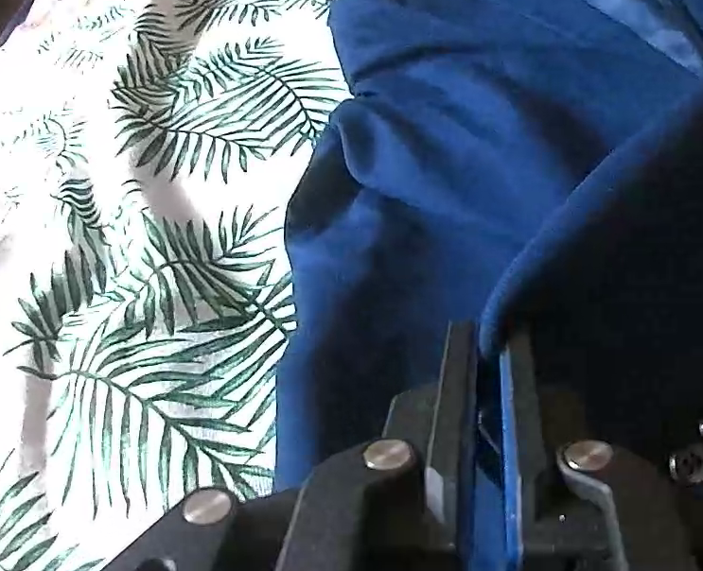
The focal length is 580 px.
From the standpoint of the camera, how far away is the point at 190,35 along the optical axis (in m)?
0.46

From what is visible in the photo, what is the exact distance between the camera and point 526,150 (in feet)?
0.78

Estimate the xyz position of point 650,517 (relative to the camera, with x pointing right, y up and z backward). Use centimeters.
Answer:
(3.5, -3.1, -6.2)

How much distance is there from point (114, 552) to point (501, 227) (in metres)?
0.20

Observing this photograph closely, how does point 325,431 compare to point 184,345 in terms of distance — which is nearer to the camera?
point 325,431

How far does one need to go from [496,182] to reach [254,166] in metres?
0.14

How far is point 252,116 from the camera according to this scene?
0.35m

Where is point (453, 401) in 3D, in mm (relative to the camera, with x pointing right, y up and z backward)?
(16, -20, -95)

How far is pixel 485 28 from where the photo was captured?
1.174 feet

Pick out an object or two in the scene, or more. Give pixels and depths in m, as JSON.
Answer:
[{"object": "bed", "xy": [138, 93], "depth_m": 0.384}, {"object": "blue jacket", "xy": [498, 55], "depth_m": 0.304}]

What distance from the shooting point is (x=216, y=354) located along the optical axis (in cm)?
23.4

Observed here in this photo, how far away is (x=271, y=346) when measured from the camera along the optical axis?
23.7cm

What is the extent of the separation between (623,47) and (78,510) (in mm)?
388

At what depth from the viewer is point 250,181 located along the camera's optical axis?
1.001 feet

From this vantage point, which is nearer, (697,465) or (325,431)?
(697,465)

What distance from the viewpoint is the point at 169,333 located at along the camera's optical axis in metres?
0.24

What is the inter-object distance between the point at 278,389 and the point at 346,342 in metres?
0.03

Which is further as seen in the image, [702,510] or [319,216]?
[319,216]
